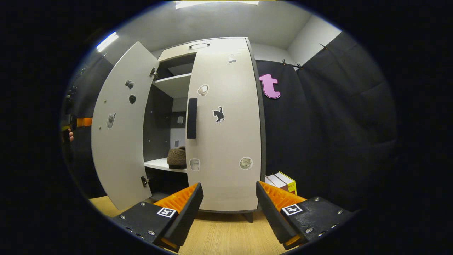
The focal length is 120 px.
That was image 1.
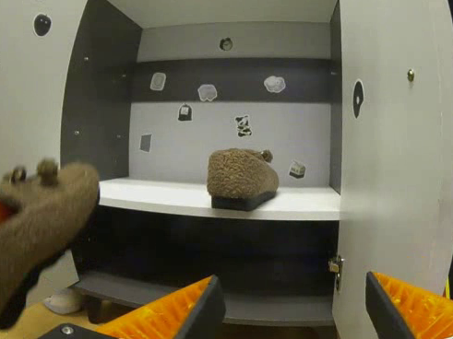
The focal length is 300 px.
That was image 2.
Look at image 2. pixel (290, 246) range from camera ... 67 cm
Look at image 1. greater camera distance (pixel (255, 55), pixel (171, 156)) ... pixel (255, 55)
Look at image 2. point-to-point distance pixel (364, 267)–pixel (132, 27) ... 76 cm
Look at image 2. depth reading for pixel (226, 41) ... 68 cm
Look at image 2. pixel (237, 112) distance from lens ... 69 cm
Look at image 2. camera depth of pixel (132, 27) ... 65 cm
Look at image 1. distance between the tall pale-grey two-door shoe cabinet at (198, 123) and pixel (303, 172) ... 89 cm
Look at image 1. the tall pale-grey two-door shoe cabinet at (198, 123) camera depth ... 38 cm
